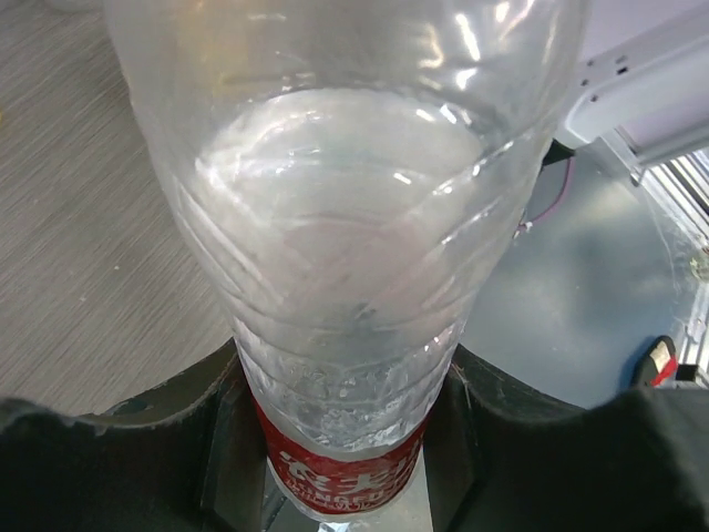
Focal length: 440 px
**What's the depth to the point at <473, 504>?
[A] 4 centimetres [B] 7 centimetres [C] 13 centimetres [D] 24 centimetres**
B

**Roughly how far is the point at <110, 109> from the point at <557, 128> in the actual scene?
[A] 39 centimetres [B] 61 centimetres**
A

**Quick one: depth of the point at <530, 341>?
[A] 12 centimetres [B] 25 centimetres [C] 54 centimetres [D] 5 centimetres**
C

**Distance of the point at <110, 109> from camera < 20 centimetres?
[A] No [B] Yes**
A

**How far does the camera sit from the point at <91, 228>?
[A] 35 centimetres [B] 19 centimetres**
A

